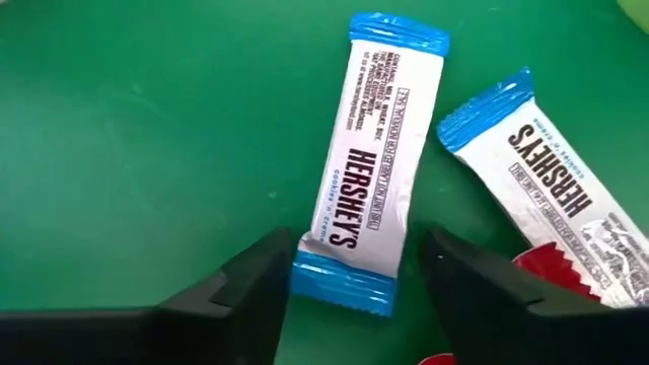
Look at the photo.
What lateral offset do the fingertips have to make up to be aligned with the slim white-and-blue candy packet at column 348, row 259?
That's 0.5 centimetres left.
